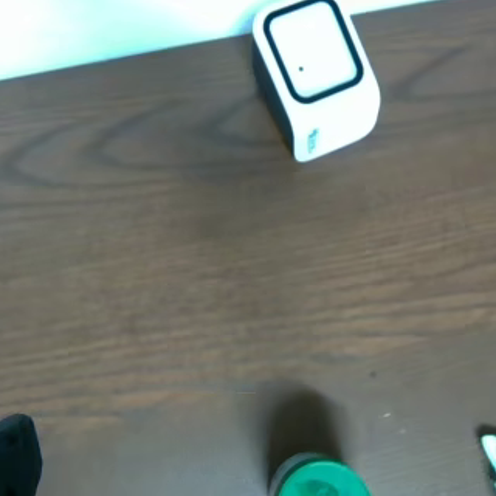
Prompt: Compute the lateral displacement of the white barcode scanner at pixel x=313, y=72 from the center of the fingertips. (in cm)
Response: Right 3.8 centimeters

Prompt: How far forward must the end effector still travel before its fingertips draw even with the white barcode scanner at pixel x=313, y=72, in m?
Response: About 0.398 meters

